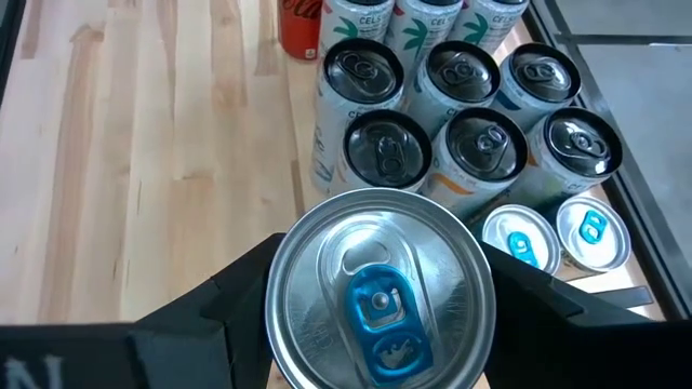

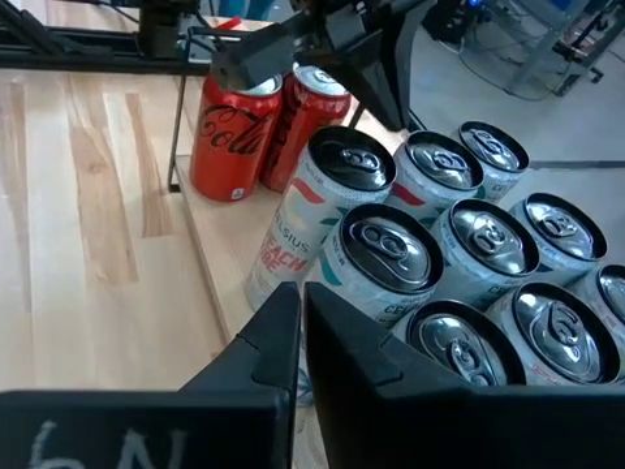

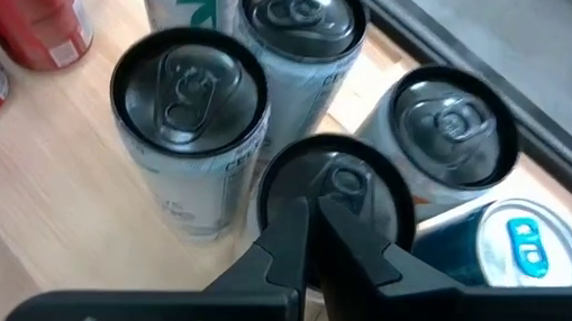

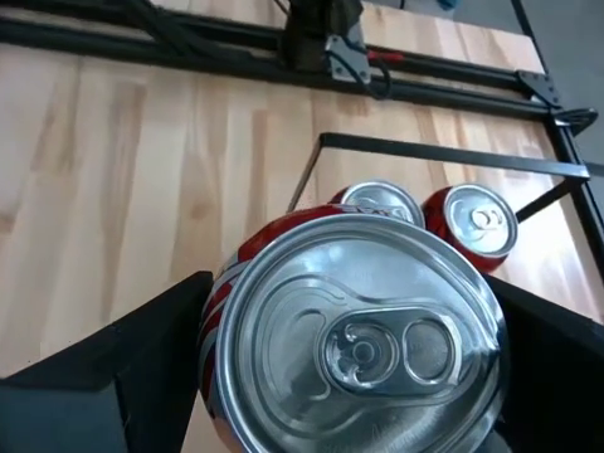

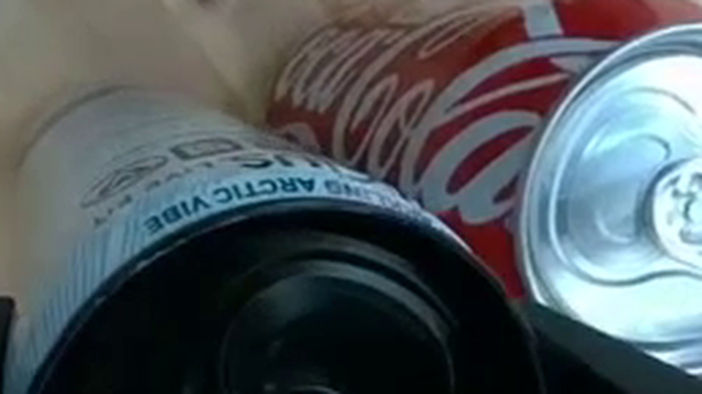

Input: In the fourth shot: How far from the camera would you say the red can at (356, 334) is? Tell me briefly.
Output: The z-distance from the camera to the red can at (356, 334) is 0.085 metres.
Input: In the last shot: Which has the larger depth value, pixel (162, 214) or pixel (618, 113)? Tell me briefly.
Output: Of pixel (162, 214) and pixel (618, 113), the one sitting further away is pixel (618, 113).
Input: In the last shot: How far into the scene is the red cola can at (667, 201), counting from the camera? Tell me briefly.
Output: The red cola can at (667, 201) appears at a camera distance of 0.133 metres.
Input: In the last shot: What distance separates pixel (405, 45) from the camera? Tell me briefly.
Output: Seen from the camera, pixel (405, 45) lies at a depth of 0.167 metres.
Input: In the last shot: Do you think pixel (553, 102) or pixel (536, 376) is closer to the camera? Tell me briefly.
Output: Of pixel (553, 102) and pixel (536, 376), the lower depth value goes to pixel (536, 376).
